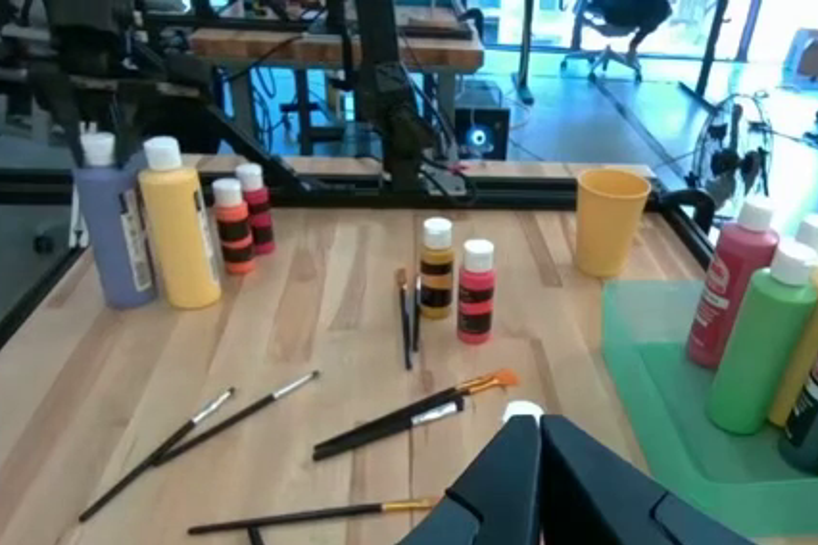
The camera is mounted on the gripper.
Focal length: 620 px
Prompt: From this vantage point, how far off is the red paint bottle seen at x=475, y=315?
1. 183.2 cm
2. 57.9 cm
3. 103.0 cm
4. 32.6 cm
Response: 2

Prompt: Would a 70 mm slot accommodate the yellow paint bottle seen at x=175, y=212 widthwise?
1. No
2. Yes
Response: 2

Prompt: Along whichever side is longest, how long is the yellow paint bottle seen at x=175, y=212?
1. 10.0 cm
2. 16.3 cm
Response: 2

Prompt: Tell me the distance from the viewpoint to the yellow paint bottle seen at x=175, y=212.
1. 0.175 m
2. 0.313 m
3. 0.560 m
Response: 3

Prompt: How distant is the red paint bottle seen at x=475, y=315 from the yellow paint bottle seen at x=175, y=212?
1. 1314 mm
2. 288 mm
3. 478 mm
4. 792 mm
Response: 2

